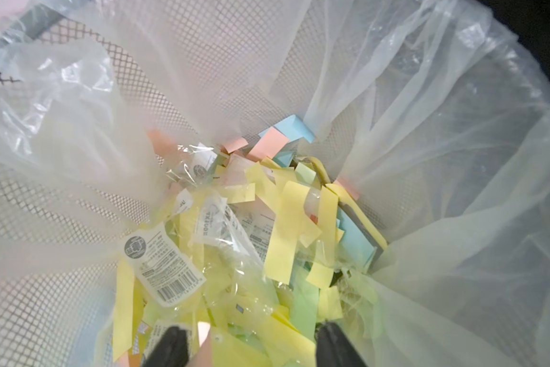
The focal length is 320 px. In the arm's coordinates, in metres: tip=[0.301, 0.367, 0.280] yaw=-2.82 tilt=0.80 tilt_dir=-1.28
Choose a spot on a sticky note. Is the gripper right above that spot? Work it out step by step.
Sticky note: at (241, 364)
Spot straight below the gripper: (243, 306)
Error right in the image ≈ -0.001 m
Error up in the image ≈ -0.030 m
Image right, in the arm's axes = (cos(yaw), sin(yaw)) = (cos(-2.82), sin(-2.82)) = (-0.949, -0.316)
Image up, in the arm's axes = (-sin(yaw), cos(yaw)) = (0.316, -0.949)
Move = error right × image right + error up × image up = -0.001 × (-0.949, -0.316) + (-0.030) × (0.316, -0.949) = (-0.009, 0.029) m
New position = tip + move = (0.301, 0.367) + (-0.009, 0.029) = (0.292, 0.396) m
Distance to move = √((-0.009)² + 0.029²) = 0.030 m
Lined up (within 0.02 m)? 0.030 ≥ 0.02, so no
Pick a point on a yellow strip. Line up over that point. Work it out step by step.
Yellow strip: at (286, 231)
Spot straight below the gripper: (243, 306)
Error right in the image ≈ 0.031 m
Error up in the image ≈ 0.046 m
Image right, in the arm's axes = (cos(yaw), sin(yaw)) = (cos(-2.82), sin(-2.82)) = (-0.949, -0.316)
Image up, in the arm's axes = (-sin(yaw), cos(yaw)) = (0.316, -0.949)
Move = error right × image right + error up × image up = 0.031 × (-0.949, -0.316) + 0.046 × (0.316, -0.949) = (-0.015, -0.053) m
New position = tip + move = (0.301, 0.367) + (-0.015, -0.053) = (0.286, 0.314) m
Distance to move = √((-0.015)² + (-0.053)²) = 0.055 m
Lined up before the move (within 0.02 m)? 0.055 ≥ 0.02, so no
